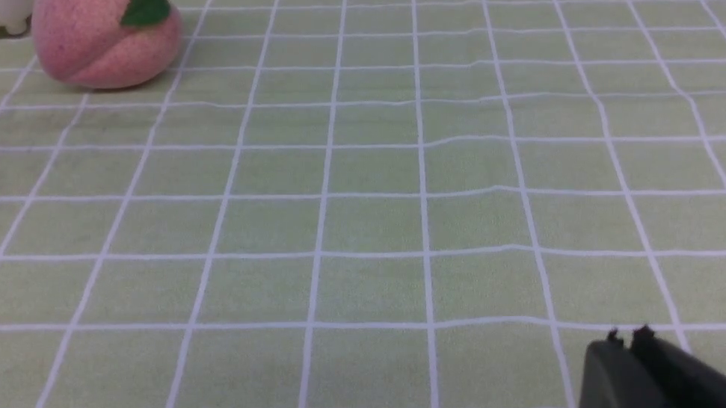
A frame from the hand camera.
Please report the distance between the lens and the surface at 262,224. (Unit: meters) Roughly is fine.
0.32 m
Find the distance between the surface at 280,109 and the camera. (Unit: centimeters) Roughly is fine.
39 cm
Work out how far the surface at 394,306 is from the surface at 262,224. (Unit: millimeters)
79 mm
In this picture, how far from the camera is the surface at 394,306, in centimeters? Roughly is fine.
28 cm
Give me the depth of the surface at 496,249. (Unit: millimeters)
297 mm
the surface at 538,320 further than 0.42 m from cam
no
